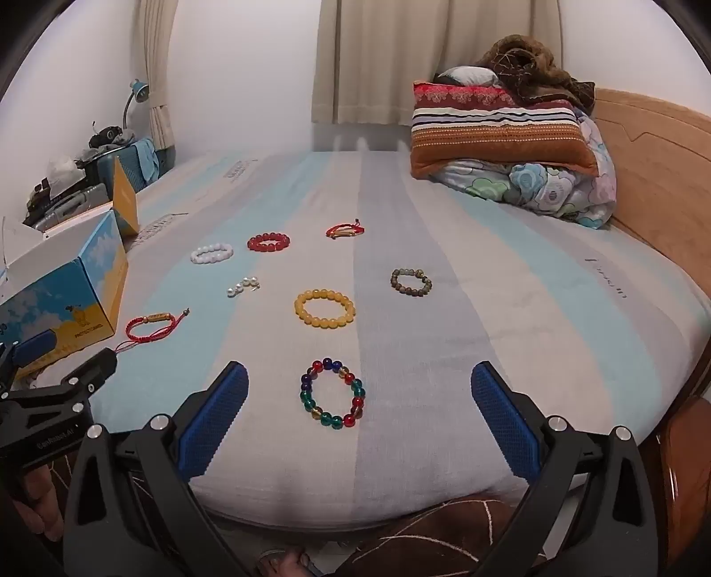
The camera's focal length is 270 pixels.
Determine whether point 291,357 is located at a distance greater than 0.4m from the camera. No.
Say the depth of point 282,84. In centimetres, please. 99.9cm.
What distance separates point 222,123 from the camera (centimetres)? 107.8cm.
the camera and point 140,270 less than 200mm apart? No.
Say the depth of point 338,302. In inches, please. 13.0in.
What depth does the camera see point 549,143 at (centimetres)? 60.2cm.
